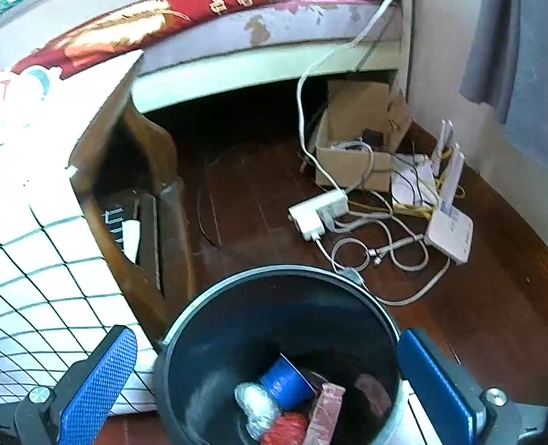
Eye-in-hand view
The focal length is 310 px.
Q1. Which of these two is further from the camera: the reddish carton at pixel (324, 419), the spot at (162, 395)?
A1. the reddish carton at pixel (324, 419)

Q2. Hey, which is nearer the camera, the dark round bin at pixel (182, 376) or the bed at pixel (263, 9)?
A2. the dark round bin

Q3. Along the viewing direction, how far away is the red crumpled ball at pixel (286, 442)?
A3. 34.5 cm

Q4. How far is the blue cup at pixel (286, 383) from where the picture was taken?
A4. 40.5 cm

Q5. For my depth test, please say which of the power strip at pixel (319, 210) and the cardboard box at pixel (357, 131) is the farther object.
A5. the cardboard box

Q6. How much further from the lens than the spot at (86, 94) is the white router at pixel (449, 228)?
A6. 30.5 cm

